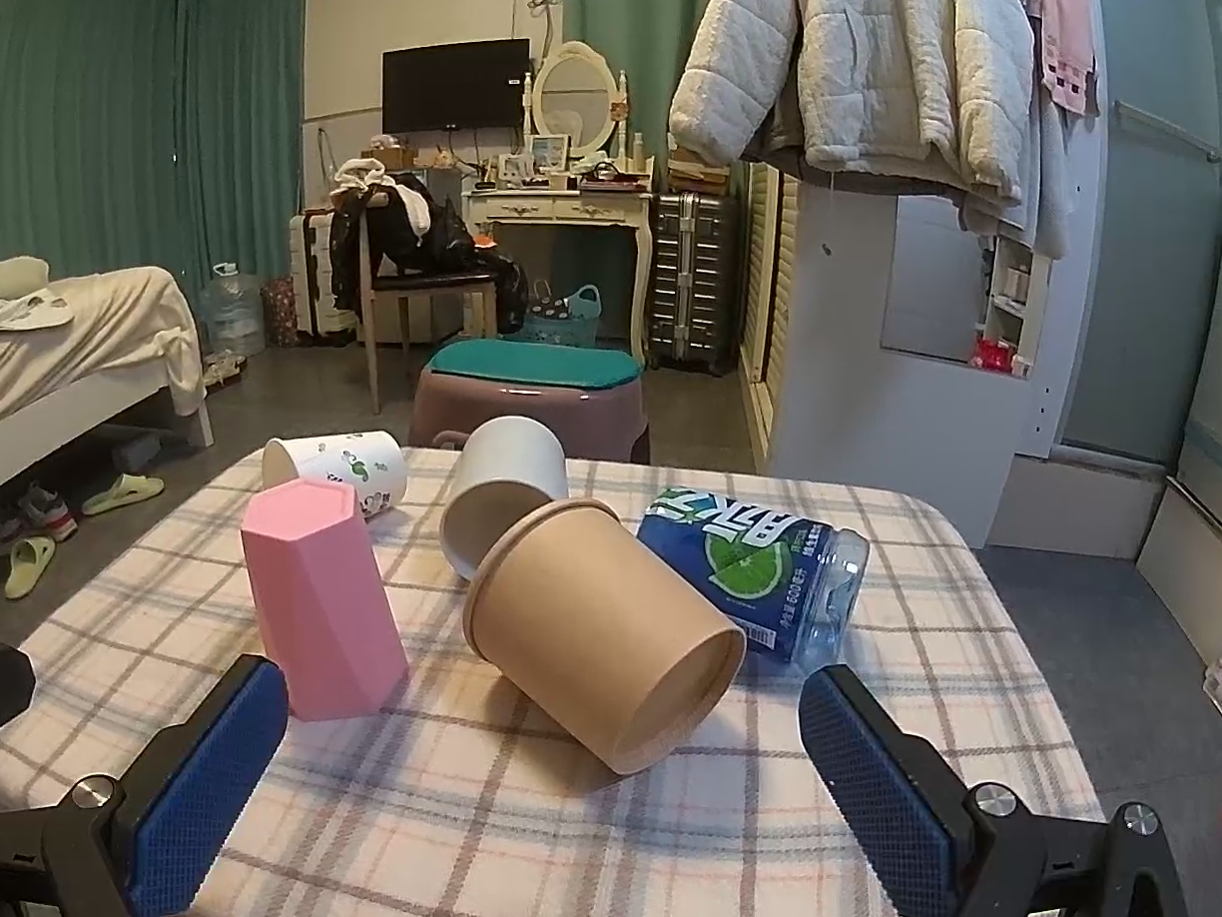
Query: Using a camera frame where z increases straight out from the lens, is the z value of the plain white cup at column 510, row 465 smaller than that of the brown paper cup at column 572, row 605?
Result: no
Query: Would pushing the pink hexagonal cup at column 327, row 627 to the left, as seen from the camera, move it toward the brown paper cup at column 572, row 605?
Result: no
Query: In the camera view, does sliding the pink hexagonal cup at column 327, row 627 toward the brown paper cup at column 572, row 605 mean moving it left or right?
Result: right
